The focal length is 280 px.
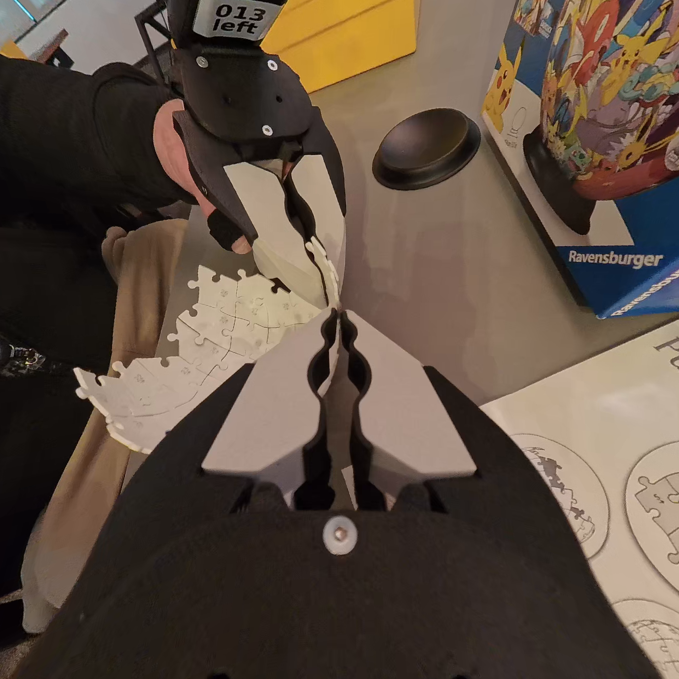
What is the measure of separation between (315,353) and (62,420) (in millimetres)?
299

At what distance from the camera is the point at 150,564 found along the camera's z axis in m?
0.046

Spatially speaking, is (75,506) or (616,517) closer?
(616,517)

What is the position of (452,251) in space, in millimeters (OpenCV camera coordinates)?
(80, -62, 201)

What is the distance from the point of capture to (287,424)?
0.244ft

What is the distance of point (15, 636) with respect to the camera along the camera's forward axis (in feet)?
0.951

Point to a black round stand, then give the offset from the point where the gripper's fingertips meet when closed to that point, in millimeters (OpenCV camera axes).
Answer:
(426,147), offset (72, -145, 83)

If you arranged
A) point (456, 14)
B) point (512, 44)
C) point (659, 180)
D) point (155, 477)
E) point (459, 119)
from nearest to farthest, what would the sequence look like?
1. point (155, 477)
2. point (659, 180)
3. point (512, 44)
4. point (459, 119)
5. point (456, 14)

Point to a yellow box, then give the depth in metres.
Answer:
(349, 36), 0.315 metres

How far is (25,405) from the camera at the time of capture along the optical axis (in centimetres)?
23.7

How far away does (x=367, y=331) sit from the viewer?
0.113 m

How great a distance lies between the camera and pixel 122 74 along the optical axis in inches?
8.61

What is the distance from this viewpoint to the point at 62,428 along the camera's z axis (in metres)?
0.259

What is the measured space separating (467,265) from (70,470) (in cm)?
37.2

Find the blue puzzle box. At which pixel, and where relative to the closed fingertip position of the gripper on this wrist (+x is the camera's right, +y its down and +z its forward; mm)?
[606,165], offset (118, -63, -26)

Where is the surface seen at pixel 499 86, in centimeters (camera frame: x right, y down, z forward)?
(11.1, -17.6, 19.8)

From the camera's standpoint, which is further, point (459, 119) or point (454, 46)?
point (454, 46)

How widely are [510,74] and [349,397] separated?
0.765 feet

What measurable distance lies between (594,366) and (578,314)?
3.0 centimetres

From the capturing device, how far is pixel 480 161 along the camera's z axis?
8.85 inches
